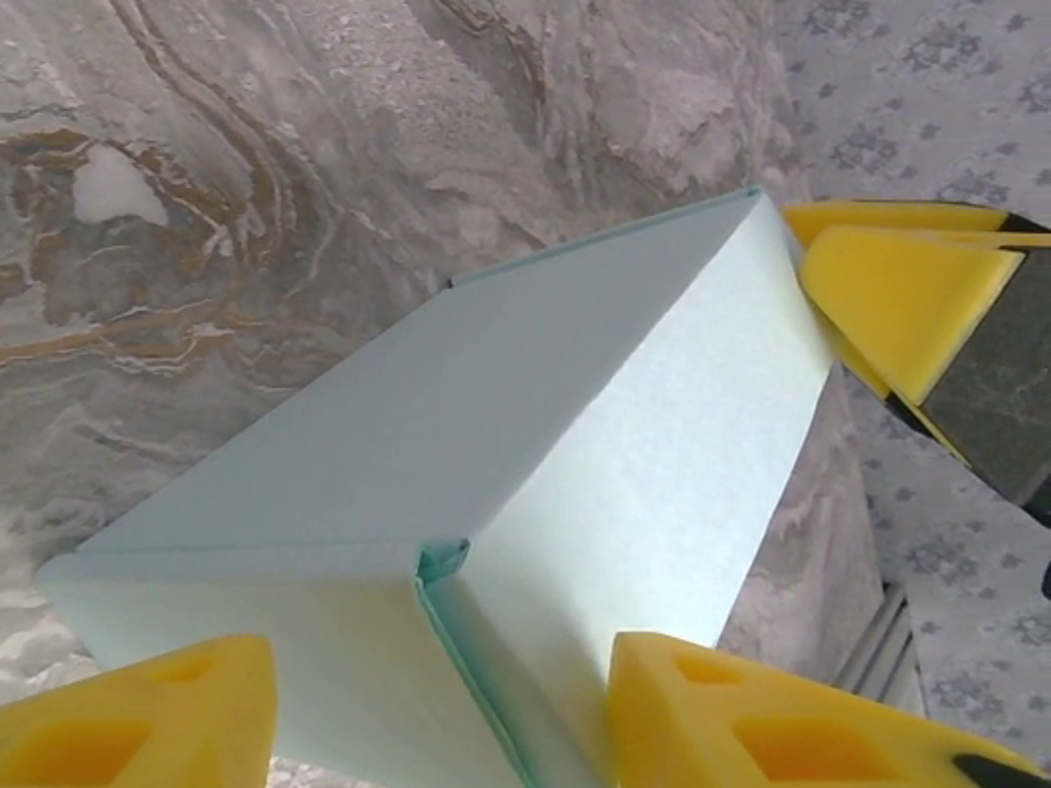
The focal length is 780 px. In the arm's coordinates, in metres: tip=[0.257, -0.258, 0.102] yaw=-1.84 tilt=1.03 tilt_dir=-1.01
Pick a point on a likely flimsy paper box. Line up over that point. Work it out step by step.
Likely flimsy paper box: pixel (543, 472)
Going straight down, the gripper lands at: (438, 677)
Error right in the image ≈ 0.009 m
Error up in the image ≈ 0.025 m
Image right, in the arm's axes = (cos(yaw), sin(yaw)) = (cos(-1.84), sin(-1.84)) = (-0.266, -0.964)
Image up, in the arm's axes = (-sin(yaw), cos(yaw)) = (0.964, -0.266)
Move = error right * image right + error up * image up = 0.009 * (-0.266, -0.964) + 0.025 * (0.964, -0.266) = (0.022, -0.015) m
New position = tip + move = (0.257, -0.258) + (0.022, -0.015) = (0.279, -0.273) m
Distance to move = sqrt(0.022^2 + (-0.015)^2) = 0.027 m
Already lined up (within 0.02 m)? 0.027 >= 0.02, so no
